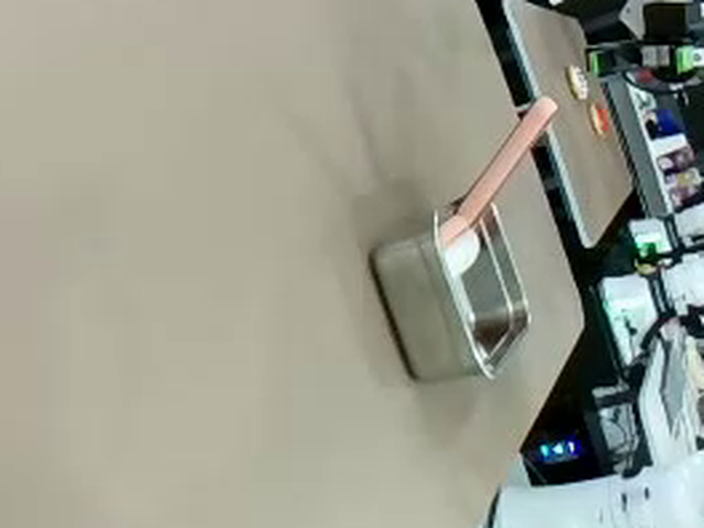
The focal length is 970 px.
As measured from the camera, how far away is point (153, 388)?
1.406 feet

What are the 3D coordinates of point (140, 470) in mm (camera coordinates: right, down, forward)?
(-91, 88, 402)

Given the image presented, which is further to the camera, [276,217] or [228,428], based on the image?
[276,217]

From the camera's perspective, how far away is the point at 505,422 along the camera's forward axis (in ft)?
2.80

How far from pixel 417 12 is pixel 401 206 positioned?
1.028 feet

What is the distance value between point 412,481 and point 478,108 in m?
0.57

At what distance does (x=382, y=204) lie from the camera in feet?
2.45

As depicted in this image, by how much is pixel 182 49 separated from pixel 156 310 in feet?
0.57

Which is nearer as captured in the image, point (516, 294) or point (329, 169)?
point (329, 169)

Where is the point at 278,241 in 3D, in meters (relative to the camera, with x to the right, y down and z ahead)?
(-0.043, -0.014, 0.575)

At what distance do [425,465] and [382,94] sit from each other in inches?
12.79

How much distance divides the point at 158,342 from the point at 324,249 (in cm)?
20.4

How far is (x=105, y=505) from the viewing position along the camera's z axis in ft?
1.23

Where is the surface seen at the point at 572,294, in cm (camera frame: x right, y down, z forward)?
(29.3, 3.8, 126.6)

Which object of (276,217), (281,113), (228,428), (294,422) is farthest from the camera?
(281,113)

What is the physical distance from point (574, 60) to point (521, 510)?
1.91m

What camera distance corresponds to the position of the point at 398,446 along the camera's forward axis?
64.5cm

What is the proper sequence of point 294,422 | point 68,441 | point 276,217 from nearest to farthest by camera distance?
point 68,441 → point 294,422 → point 276,217

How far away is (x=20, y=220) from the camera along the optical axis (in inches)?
15.04

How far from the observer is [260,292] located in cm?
54.0

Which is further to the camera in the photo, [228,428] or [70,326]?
[228,428]

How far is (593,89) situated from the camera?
2944 mm

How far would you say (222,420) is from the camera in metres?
0.47
